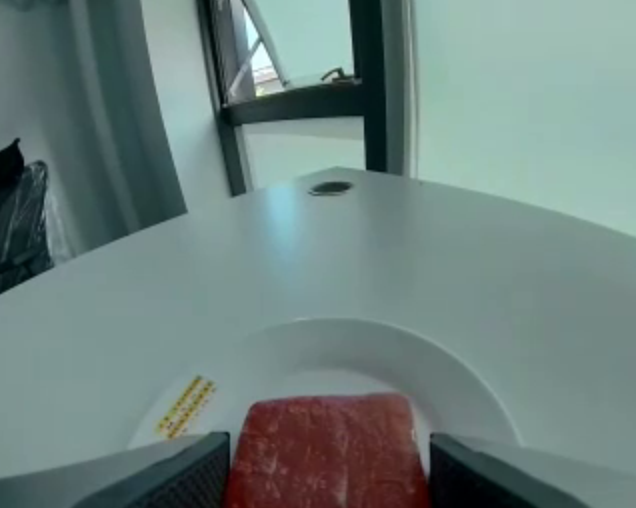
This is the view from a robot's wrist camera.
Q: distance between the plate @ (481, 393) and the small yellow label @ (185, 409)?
About 12.9 cm.

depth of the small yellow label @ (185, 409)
About 11.9 cm.

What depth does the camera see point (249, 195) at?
About 44.6 cm.

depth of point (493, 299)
About 17.9 cm.

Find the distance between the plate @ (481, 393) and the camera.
About 10.7 cm.

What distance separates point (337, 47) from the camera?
About 104.8 cm.

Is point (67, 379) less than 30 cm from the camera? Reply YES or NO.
YES.

